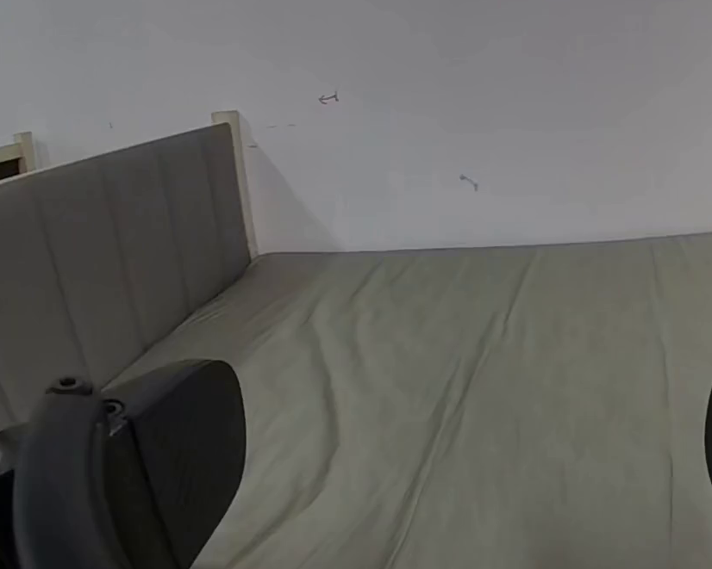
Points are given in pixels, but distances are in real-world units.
| pixel x=328, y=512 distance from pixel x=377, y=421 | 6.4 inches |
| pixel x=471, y=189 depth from viewpoint | 44.7 inches |
| pixel x=377, y=421 z-depth | 25.7 inches |
